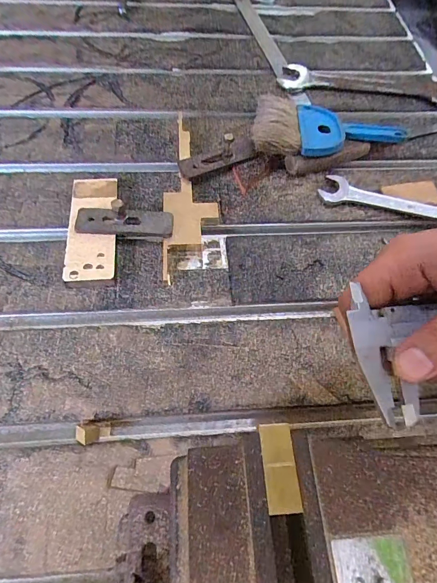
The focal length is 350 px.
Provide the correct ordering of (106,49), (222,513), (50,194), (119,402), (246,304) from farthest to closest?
(106,49) → (50,194) → (246,304) → (119,402) → (222,513)

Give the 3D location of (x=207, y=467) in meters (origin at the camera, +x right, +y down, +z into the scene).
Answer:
(-0.005, 0.090, 0.180)

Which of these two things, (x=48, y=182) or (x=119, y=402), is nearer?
(x=119, y=402)

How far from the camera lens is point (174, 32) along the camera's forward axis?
58.0cm

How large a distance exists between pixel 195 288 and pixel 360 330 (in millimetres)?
198

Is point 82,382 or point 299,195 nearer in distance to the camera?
point 82,382

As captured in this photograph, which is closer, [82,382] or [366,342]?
[366,342]

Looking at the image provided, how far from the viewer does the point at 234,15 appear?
603 millimetres

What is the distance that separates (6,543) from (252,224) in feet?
1.142

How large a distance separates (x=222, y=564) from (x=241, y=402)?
0.466 ft

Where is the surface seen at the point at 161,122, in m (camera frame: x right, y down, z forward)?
(-0.075, -0.223, 0.463)

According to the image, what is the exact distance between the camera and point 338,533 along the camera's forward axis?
0.168 meters

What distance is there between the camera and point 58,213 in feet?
1.259

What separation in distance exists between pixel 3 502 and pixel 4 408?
0.221 ft

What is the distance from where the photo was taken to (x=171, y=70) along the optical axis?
52.7 centimetres

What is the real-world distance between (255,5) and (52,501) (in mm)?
799

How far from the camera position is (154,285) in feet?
1.159

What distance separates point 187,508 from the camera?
0.171 meters

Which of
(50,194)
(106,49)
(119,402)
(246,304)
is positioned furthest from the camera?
(106,49)

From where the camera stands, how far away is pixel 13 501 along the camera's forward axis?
0.839 feet

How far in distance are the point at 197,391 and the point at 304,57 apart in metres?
0.548

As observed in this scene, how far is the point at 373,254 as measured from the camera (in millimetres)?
379

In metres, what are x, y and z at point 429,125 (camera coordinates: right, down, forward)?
(0.296, -0.232, 0.492)
